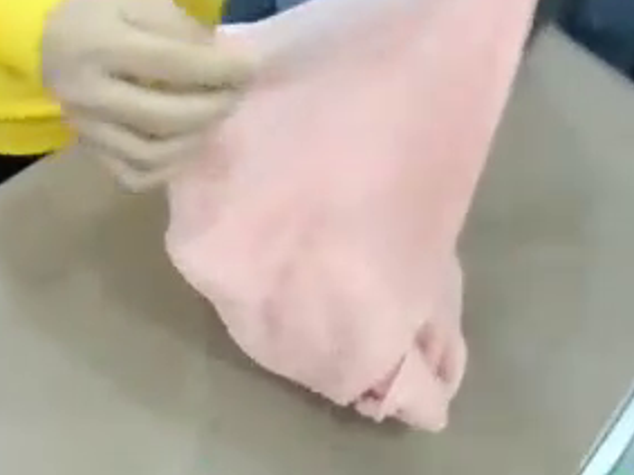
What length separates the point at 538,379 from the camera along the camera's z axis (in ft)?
2.478

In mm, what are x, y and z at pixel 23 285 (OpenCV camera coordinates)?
(-268, 41, 710)

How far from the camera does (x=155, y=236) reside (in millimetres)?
771

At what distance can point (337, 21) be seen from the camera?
21.70 inches

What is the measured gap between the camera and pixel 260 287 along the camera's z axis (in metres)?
0.618

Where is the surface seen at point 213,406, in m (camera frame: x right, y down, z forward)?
(-0.088, 0.143, 0.675)

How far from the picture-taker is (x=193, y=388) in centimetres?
68.1

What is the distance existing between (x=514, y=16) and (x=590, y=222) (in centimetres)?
36.8

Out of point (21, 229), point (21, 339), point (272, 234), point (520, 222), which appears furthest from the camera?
point (520, 222)

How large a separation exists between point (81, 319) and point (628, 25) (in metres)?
2.732

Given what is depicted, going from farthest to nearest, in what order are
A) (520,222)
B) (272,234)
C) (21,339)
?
(520,222)
(21,339)
(272,234)

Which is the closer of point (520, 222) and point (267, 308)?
point (267, 308)

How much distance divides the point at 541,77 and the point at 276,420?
0.621 metres

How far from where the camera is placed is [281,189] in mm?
598

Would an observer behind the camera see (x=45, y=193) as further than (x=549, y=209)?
No

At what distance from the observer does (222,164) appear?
575 mm

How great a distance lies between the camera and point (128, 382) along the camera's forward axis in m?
0.673

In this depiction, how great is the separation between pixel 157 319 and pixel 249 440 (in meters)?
0.139

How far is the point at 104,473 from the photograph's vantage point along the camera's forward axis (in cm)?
62.0

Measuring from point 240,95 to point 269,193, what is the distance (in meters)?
0.161

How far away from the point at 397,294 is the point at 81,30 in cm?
31.5

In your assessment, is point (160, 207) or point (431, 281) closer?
point (431, 281)

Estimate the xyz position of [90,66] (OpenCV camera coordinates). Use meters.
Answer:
(-0.124, -0.096, 0.430)
